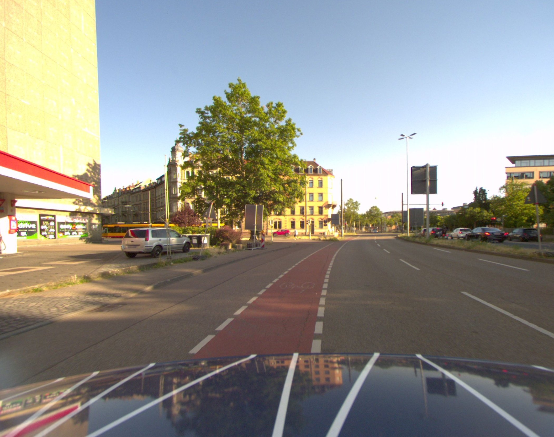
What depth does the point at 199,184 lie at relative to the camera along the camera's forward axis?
80.4 ft

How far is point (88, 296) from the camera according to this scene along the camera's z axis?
6.56 meters

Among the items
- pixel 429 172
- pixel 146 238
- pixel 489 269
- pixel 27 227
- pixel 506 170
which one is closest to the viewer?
pixel 489 269

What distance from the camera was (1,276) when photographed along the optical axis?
30.7 ft

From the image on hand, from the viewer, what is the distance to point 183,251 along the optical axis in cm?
1467

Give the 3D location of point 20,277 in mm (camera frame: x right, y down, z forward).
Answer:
(-8889, 2111, 8995)

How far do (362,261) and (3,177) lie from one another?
1527 cm

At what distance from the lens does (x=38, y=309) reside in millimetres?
5544

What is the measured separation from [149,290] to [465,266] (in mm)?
11393

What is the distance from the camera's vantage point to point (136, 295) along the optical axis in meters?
6.80

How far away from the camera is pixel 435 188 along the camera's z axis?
71.9 ft

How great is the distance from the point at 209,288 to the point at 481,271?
9278 millimetres

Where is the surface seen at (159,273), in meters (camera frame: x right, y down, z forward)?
(-4.50, 2.15, 9.56)

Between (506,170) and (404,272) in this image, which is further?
(506,170)

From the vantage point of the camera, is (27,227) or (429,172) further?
(27,227)

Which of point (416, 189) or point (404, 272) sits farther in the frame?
point (416, 189)

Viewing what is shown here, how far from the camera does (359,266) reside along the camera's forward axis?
9.90 m

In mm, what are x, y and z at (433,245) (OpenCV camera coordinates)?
(12006, 2024, 17183)

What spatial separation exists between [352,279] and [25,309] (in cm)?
814

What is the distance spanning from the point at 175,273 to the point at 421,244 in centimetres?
1920

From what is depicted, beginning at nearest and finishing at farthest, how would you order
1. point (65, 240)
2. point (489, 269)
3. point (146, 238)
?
point (489, 269) < point (146, 238) < point (65, 240)

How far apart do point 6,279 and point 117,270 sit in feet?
10.2

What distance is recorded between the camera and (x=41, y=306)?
565cm
